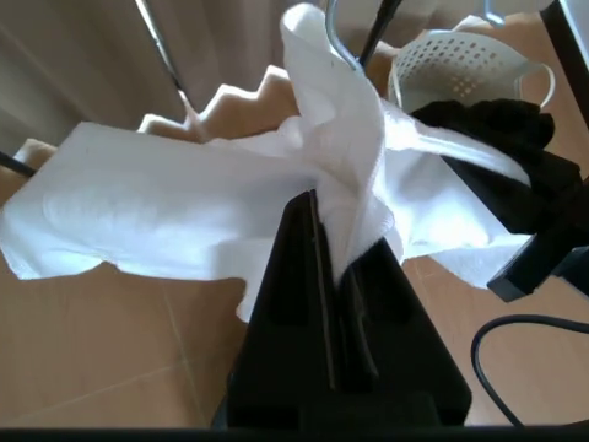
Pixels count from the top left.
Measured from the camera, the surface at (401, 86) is 142.7 cm away.
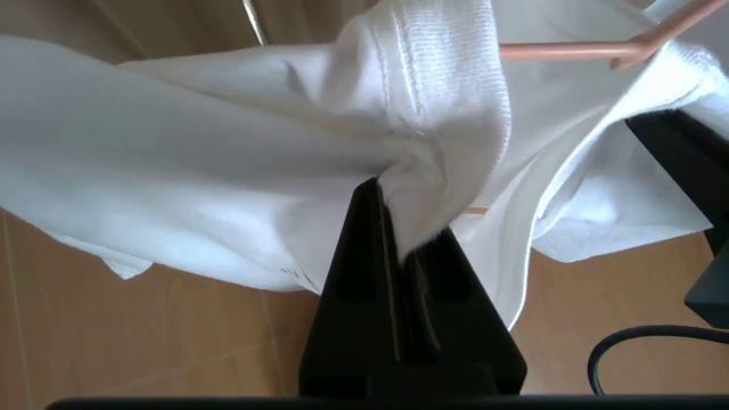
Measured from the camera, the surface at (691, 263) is 136.9 cm away.
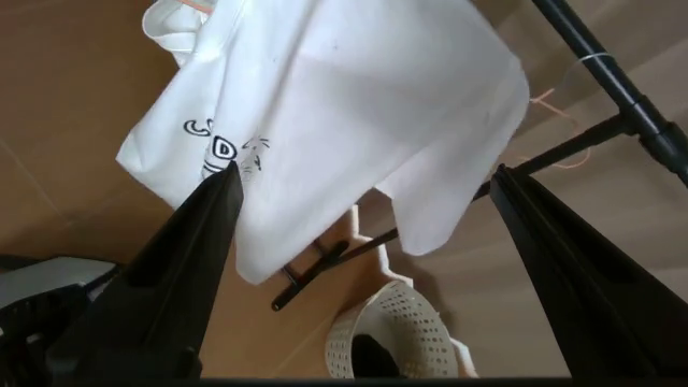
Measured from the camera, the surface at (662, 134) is 33.0 cm away.
